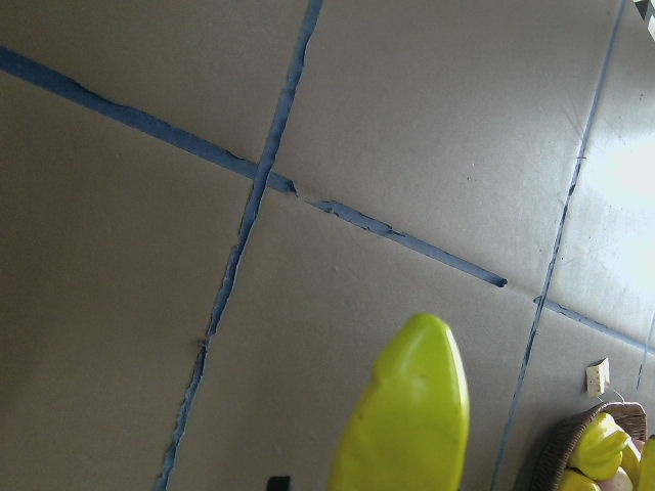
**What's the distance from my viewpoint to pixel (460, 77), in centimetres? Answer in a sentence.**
The estimated depth of pixel (460, 77) from the camera is 40.6 cm.

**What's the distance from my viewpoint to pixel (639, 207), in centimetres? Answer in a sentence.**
The estimated depth of pixel (639, 207) from the camera is 69.6 cm.

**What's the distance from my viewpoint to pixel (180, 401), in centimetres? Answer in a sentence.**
The estimated depth of pixel (180, 401) from the camera is 28.5 cm.

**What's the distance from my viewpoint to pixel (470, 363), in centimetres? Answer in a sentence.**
The estimated depth of pixel (470, 363) from the camera is 47.2 cm.

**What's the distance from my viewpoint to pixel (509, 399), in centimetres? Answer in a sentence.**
The estimated depth of pixel (509, 399) from the camera is 52.9 cm.

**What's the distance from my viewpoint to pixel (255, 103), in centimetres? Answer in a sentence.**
The estimated depth of pixel (255, 103) from the camera is 29.0 cm.

